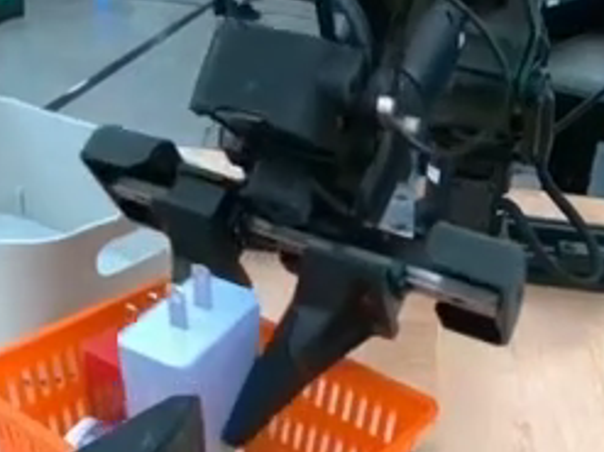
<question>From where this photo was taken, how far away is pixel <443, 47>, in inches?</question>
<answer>Depth: 12.7 inches.</answer>
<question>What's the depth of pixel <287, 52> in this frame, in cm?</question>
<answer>Its depth is about 26.3 centimetres.</answer>
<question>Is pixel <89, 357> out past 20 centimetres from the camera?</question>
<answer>Yes.</answer>
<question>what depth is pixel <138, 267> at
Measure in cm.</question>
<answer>Looks like 39.4 centimetres.</answer>
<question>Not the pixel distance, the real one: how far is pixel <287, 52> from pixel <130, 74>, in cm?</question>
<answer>~382.2 centimetres</answer>
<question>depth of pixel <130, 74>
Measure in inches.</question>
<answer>Close to 155.1 inches.</answer>
